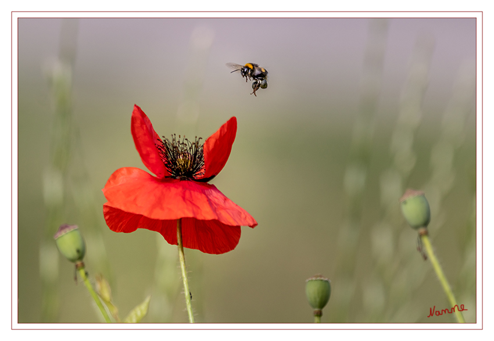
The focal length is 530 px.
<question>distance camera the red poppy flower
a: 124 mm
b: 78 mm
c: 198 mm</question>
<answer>c</answer>
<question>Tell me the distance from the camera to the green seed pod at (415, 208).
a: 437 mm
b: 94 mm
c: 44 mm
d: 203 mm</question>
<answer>d</answer>
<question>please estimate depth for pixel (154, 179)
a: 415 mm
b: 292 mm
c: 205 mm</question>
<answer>c</answer>
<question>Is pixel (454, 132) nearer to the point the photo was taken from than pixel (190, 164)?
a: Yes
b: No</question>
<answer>b</answer>
